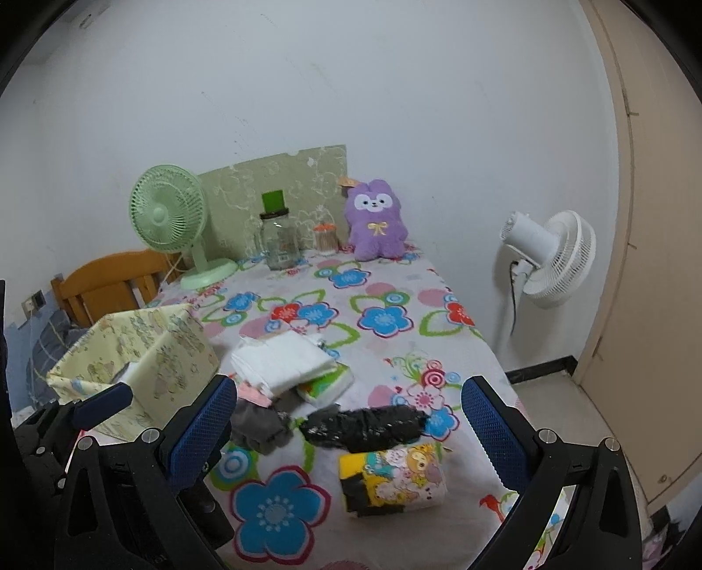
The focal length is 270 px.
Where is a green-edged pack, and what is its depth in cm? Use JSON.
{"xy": [327, 386], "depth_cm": 25.9}
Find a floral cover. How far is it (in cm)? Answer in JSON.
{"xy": [395, 281], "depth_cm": 50.7}
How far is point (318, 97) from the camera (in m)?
0.564
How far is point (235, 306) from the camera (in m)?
0.494
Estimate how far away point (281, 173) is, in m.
0.665
